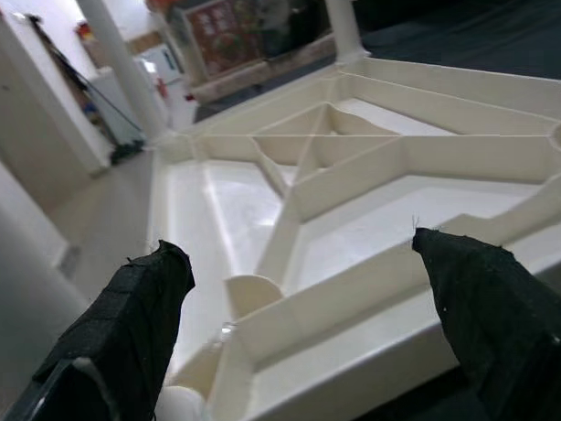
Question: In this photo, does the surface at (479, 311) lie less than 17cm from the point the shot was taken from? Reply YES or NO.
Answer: YES

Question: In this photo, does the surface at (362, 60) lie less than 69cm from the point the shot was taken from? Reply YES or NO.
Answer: YES

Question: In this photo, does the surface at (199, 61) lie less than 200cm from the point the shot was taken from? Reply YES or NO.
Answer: YES

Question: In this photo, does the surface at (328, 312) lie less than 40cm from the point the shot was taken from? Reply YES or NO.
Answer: YES

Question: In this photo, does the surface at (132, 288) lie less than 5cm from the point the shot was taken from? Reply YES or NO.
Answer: NO

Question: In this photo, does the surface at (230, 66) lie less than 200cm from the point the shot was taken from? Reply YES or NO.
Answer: YES

